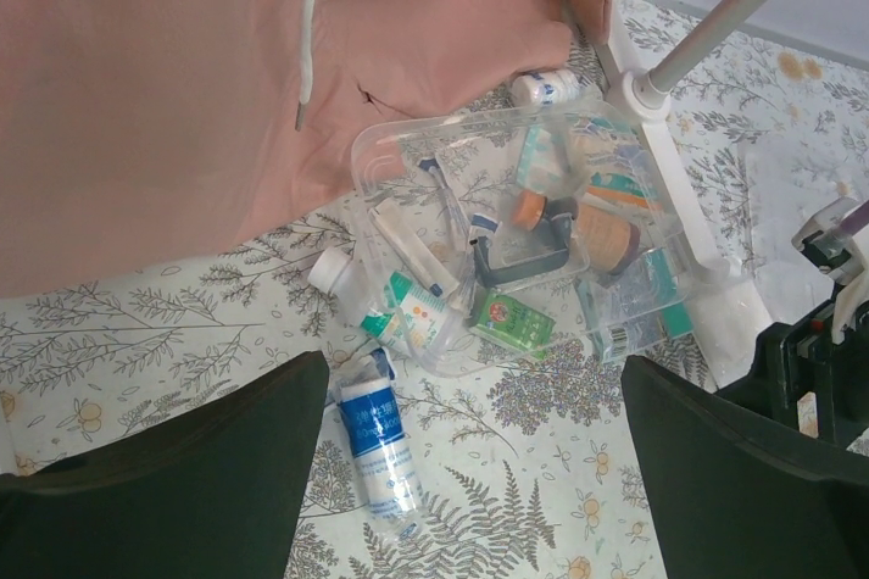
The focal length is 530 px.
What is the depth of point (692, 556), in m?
0.102
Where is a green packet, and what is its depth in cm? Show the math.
Pixel: (508, 323)
Edges: (474, 310), (549, 337)
Span in pixels = √((549 - 474)² + (337 - 310)²) = 80 px
True span ≈ 6.0 cm
Depth = focal length · true span / span in pixels = 530 · 6.0 / 80 = 39.8 cm
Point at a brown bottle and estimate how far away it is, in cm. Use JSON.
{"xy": [608, 232], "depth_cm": 40.6}
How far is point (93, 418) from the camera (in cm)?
29.5
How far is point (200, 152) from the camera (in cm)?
21.3
